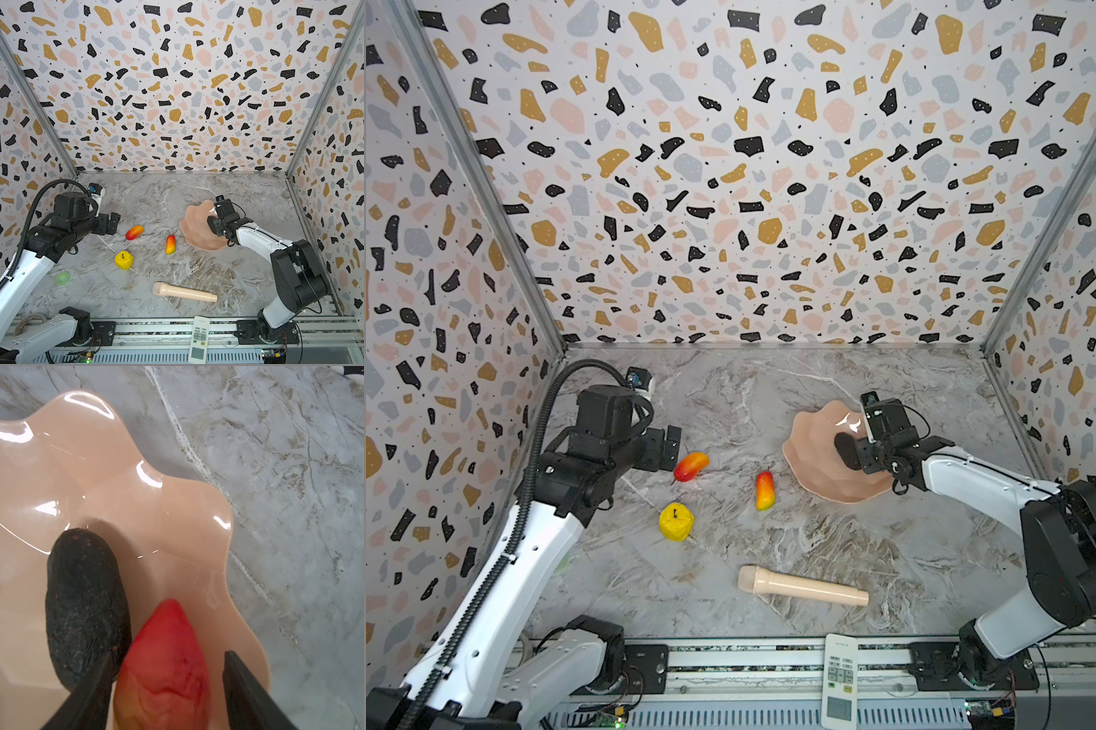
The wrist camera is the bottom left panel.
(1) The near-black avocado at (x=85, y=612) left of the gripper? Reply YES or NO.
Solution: YES
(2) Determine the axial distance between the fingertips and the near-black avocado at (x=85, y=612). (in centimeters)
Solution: Close to 2.2 centimeters.
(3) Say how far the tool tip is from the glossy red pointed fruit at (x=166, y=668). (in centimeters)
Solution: Distance is 0.4 centimeters.
